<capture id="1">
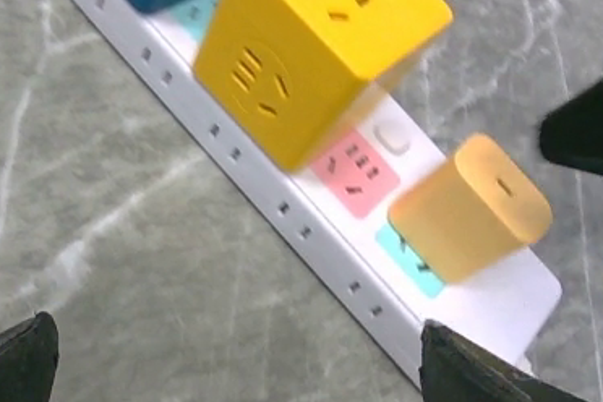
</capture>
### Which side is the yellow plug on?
Right.

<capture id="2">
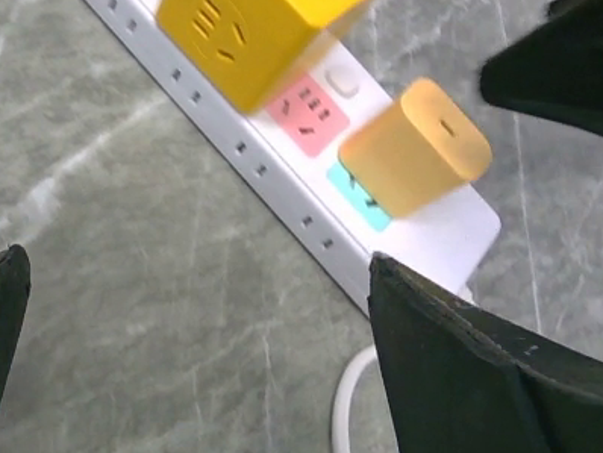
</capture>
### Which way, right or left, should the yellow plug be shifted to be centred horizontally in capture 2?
Left.

